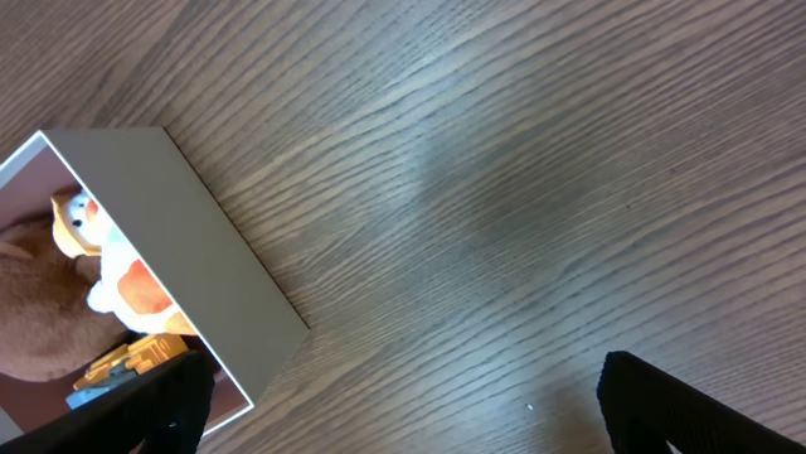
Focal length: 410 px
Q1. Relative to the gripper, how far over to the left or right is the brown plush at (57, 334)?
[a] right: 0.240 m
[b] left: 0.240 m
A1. b

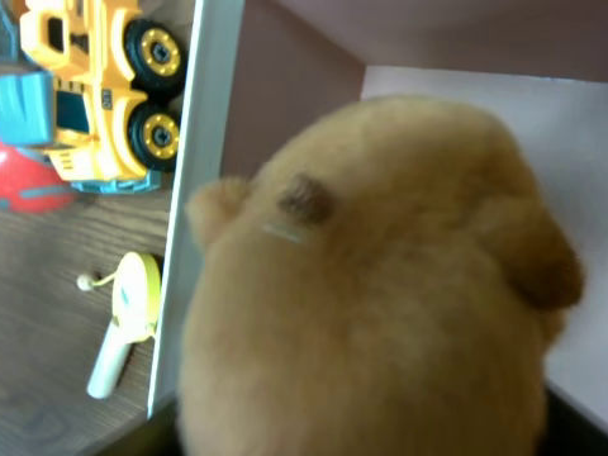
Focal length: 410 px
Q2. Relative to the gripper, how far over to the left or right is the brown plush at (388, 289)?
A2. right: 0.004 m

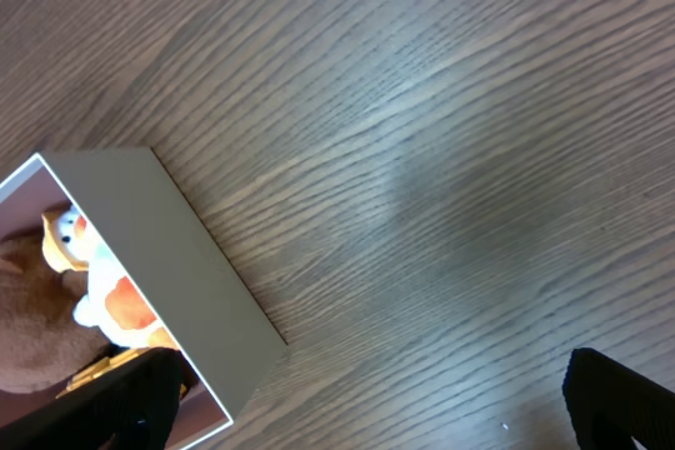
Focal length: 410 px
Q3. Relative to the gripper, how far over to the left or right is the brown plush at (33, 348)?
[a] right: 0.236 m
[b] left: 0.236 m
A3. b

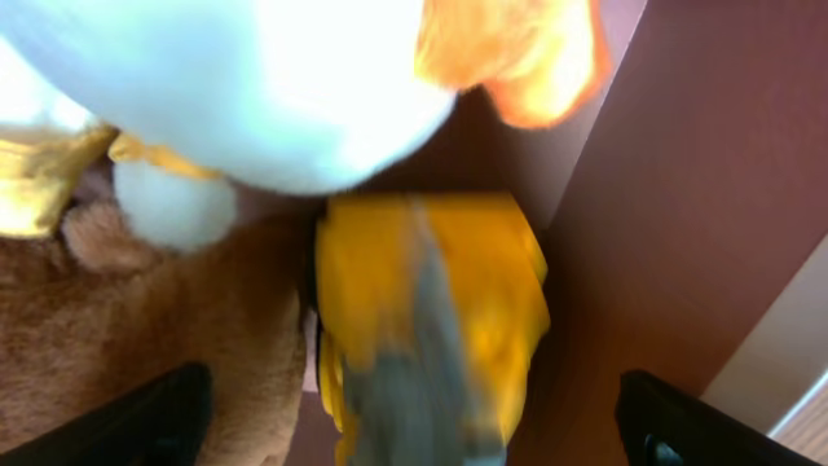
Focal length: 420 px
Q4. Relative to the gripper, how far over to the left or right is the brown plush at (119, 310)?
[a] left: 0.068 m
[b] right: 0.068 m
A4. a

